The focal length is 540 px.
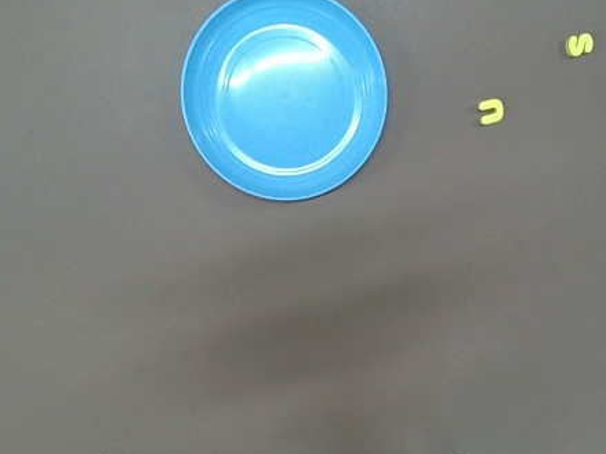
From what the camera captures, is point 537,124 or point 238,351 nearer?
point 537,124

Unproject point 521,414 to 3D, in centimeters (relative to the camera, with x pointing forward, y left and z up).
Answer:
(62.5, -26.6, -22.9)

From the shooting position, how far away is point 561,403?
0.623m

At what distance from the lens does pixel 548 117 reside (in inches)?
21.85

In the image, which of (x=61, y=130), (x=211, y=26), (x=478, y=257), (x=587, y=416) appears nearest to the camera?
(x=211, y=26)

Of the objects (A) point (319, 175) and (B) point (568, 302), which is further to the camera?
(B) point (568, 302)

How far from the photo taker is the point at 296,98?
54.2cm

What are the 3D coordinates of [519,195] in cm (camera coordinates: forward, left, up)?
(57.1, -23.4, 3.4)

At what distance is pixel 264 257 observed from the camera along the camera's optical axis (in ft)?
1.900

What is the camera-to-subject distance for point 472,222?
576mm

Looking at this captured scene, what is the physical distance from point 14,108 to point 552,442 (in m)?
0.714

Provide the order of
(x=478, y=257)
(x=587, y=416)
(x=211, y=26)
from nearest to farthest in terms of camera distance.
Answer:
(x=211, y=26) < (x=478, y=257) < (x=587, y=416)

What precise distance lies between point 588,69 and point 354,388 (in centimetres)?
42.6

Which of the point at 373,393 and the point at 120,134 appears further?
the point at 373,393

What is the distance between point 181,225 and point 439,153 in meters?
0.281

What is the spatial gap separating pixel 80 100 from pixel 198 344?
28.0cm

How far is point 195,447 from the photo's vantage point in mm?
625

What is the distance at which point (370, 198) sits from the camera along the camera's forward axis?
568 millimetres

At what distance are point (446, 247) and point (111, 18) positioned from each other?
40.7 cm

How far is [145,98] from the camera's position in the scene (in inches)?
21.41

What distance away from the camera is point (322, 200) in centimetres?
56.7

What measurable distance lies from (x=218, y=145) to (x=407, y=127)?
0.193m

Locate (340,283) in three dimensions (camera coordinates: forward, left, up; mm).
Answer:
(587, -41, -63)
